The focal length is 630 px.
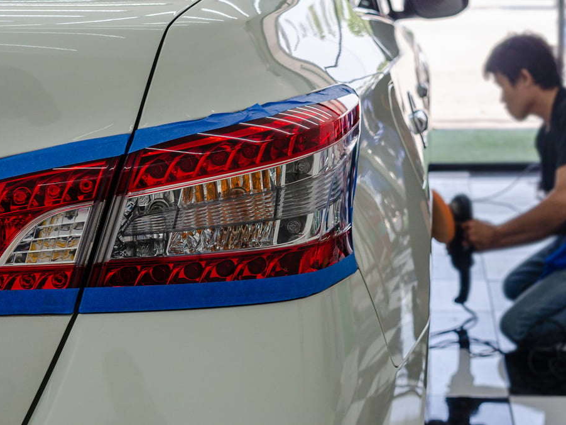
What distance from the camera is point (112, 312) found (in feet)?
2.05

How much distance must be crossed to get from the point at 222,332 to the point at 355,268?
182 millimetres

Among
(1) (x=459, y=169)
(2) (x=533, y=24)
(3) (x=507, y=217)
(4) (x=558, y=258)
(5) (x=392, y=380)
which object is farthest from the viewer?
(2) (x=533, y=24)

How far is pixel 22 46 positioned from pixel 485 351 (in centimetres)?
217

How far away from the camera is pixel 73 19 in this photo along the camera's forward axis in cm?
74

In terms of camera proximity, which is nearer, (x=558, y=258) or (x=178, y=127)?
(x=178, y=127)

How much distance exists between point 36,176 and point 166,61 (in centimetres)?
18

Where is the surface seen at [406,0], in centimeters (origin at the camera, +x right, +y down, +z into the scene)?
(33, -57, 168)

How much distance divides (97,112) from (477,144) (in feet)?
16.8

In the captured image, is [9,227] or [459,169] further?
[459,169]

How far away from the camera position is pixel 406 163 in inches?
39.7

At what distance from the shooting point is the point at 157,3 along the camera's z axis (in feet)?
2.73

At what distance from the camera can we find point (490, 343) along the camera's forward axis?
2482mm

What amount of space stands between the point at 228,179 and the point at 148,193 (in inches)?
3.2

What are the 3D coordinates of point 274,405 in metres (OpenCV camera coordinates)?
(-0.01, 0.19, 0.62)

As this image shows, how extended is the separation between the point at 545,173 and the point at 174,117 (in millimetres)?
2686

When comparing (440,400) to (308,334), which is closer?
(308,334)

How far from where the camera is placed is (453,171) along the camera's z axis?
4.74 metres

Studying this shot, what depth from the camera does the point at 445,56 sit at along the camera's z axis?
7037 millimetres

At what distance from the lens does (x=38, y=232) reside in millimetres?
625

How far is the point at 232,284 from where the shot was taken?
632mm

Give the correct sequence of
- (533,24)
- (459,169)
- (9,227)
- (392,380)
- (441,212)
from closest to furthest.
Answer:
(9,227) → (392,380) → (441,212) → (459,169) → (533,24)

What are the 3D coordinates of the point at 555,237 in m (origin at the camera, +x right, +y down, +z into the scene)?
(1.38, 0.13, 3.19)
